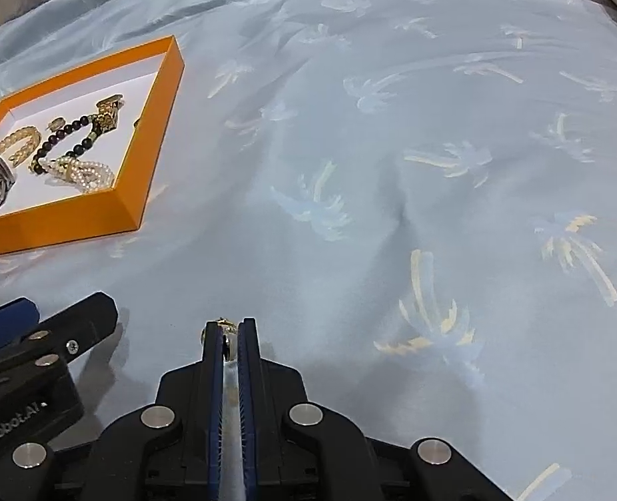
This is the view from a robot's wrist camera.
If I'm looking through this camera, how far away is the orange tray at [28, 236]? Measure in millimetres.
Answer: Somewhere near 202 millimetres.
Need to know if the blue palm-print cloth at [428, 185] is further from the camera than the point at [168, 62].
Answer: No.
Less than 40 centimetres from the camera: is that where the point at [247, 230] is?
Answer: Yes.
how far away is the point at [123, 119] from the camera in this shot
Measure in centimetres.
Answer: Estimated at 29 centimetres.
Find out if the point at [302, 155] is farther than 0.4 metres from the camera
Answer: No.
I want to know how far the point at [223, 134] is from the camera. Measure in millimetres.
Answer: The point at [223, 134] sits about 249 millimetres away.
